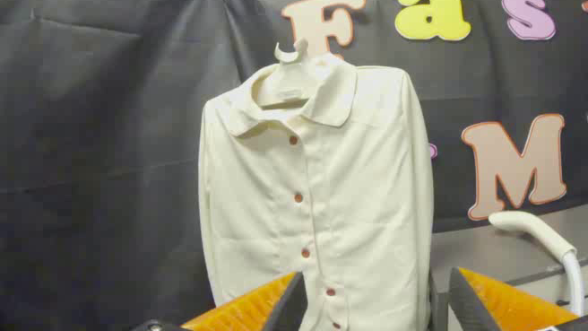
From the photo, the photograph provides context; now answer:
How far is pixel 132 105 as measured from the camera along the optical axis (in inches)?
25.21

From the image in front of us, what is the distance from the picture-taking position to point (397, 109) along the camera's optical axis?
0.421 m

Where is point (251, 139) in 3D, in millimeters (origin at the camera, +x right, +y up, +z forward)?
(-74, 50, 501)

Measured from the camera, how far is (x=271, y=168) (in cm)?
48.2

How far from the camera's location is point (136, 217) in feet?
1.974

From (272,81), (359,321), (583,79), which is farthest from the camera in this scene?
(583,79)

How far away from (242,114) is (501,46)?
76.9 centimetres

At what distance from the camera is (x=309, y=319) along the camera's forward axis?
0.431 meters

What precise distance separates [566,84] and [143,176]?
48.21 inches

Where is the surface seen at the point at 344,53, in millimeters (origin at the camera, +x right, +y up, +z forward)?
(130, 371, 785)

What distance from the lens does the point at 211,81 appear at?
0.812 metres

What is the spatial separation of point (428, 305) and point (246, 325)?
0.434 m

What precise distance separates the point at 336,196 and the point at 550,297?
1.330 feet

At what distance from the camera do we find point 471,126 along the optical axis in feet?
2.277

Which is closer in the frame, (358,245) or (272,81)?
(358,245)

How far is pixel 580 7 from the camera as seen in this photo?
51.2cm

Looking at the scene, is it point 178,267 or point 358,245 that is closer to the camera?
point 358,245

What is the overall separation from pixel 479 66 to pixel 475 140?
255mm

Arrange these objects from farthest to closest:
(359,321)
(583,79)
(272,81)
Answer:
(583,79) → (272,81) → (359,321)

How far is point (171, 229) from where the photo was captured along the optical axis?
2.136ft

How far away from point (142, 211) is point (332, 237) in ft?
1.494

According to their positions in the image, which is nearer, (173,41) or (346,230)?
(346,230)

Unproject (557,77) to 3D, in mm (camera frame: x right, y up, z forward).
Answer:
(781, 319, 591)
